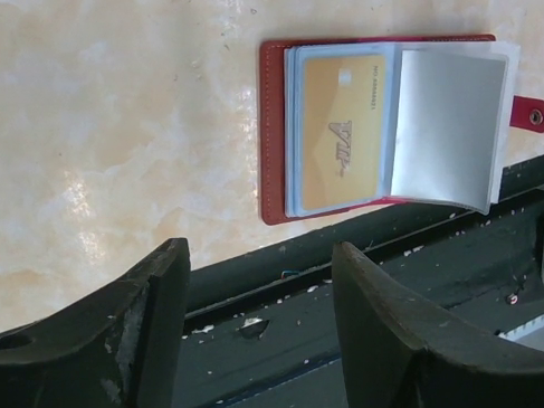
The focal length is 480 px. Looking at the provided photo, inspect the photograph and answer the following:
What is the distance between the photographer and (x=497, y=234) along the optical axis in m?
0.378

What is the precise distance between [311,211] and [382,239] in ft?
0.290

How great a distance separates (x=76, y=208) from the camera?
0.239m

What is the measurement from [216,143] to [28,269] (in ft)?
0.378

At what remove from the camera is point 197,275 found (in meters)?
0.286

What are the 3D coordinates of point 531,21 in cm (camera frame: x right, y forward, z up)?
(17.3, 32.4, 12.2)

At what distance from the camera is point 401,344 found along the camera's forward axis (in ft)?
0.247

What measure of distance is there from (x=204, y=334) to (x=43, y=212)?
4.77 inches

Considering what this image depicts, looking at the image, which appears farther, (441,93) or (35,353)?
(441,93)

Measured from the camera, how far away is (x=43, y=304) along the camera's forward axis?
24.9 cm

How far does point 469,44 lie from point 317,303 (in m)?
0.183

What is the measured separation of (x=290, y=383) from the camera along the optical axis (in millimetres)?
333

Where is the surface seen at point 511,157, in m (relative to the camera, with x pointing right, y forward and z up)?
(0.175, 0.358, 0.035)

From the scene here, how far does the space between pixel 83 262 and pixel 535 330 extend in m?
0.393

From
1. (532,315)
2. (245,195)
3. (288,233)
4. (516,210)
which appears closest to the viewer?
(245,195)

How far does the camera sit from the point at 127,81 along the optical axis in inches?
9.02

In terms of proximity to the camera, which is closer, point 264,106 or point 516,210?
point 264,106

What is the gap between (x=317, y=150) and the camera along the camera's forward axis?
273mm

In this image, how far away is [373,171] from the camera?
0.971ft

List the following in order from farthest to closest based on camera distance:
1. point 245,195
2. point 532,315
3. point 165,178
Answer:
point 532,315, point 245,195, point 165,178

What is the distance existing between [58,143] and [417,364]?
0.206 metres

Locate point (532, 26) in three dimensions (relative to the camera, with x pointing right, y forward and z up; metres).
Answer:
(0.175, 0.325, 0.120)
